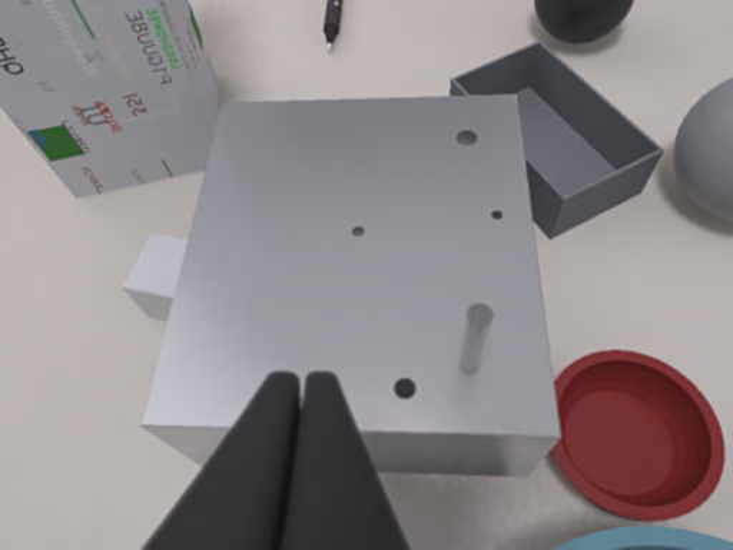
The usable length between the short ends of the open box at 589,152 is 9.1 cm.
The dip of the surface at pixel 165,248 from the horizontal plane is 0 deg.
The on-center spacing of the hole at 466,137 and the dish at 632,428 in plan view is 12.3 cm.
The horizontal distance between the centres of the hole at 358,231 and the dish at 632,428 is 11.8 cm.
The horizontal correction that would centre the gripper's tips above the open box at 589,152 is 20.1 cm.
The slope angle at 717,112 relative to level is 51 deg.
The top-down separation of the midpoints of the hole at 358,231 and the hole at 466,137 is 6.4 cm.
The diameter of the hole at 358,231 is 0.5 cm.
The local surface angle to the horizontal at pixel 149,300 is 89 deg.
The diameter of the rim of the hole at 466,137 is 0.9 cm.
